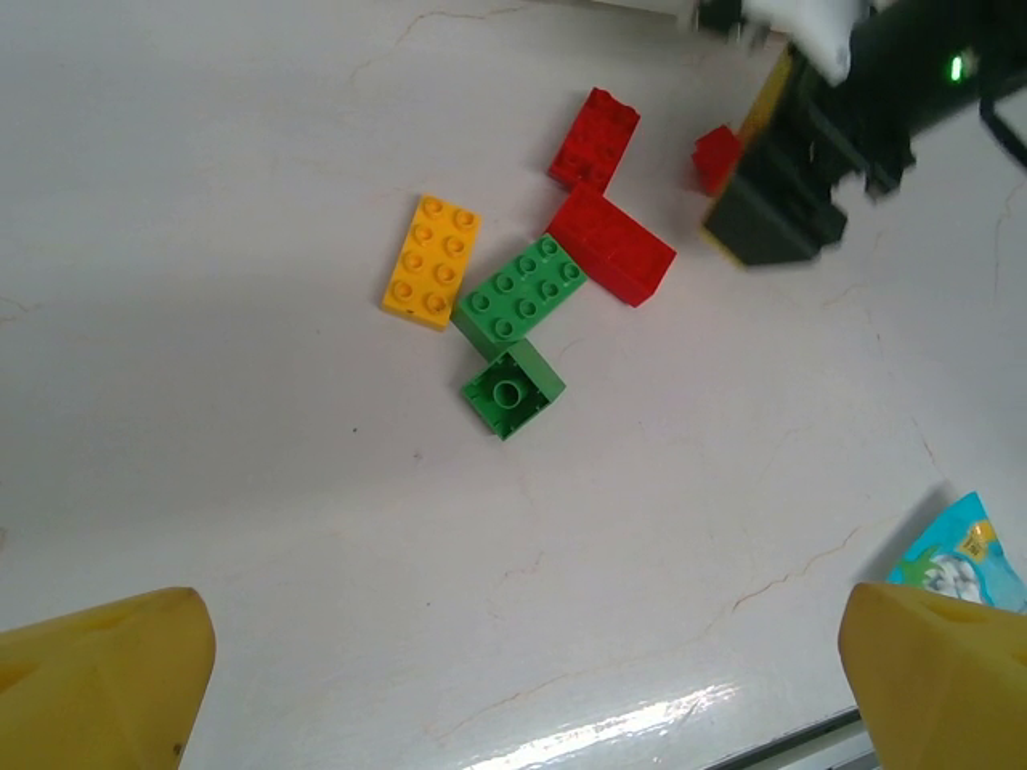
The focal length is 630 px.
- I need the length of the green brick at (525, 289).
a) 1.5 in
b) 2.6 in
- b
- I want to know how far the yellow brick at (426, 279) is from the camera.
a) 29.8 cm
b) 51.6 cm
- a
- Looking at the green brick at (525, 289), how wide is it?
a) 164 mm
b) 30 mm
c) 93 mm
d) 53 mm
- b
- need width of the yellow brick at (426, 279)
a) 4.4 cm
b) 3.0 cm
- b
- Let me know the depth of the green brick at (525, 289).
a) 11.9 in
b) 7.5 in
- a
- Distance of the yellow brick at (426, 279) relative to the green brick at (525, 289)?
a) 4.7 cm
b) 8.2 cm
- a
